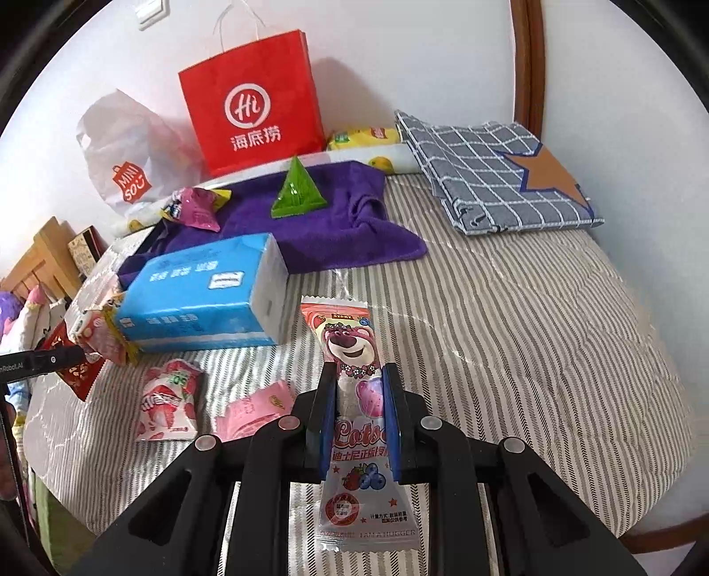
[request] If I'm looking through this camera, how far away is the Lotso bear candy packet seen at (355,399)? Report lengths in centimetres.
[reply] Roughly 10.5 centimetres
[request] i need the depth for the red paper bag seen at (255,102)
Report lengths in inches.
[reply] Roughly 13.4 inches
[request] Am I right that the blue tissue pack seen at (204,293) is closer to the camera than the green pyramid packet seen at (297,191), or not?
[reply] Yes
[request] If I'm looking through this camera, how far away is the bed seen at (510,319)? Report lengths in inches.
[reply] Roughly 8.1 inches
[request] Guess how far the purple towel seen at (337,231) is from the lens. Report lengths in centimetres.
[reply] Roughly 24.4 centimetres
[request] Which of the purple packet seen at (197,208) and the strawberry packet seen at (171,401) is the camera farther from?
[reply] The purple packet
